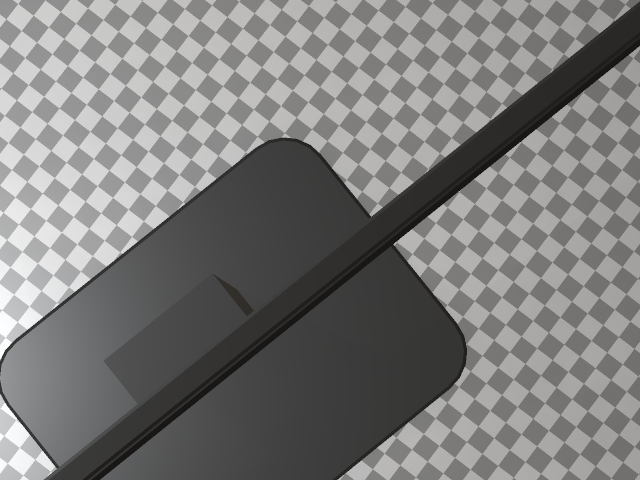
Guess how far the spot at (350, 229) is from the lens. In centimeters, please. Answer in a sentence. From the lens, the spot at (350, 229) is about 97.2 cm away.
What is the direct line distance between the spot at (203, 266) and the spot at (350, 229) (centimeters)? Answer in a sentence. The distance of the spot at (203, 266) from the spot at (350, 229) is about 8.3 cm.
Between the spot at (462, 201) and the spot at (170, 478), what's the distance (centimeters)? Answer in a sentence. The spot at (462, 201) and the spot at (170, 478) sit about 22.1 cm from each other.
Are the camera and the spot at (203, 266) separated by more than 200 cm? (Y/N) N
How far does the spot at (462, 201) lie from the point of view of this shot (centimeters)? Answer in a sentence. Along the camera's viewing axis, the spot at (462, 201) is 98.4 cm out.
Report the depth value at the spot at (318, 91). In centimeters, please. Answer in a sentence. The camera sees the spot at (318, 91) at a depth of 98.6 cm.
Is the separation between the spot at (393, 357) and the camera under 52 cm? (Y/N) N
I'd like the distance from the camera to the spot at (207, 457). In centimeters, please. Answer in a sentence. The depth of the spot at (207, 457) is 96.5 cm.
